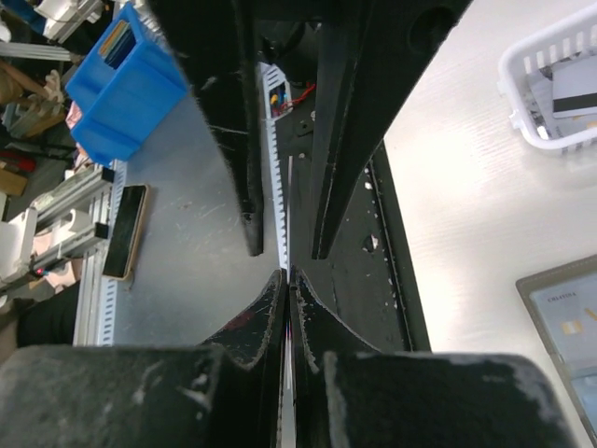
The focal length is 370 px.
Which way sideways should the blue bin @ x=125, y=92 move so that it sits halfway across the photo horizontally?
right
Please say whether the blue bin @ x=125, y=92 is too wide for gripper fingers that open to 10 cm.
yes
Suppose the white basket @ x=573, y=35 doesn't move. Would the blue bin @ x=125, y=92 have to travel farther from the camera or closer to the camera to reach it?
closer
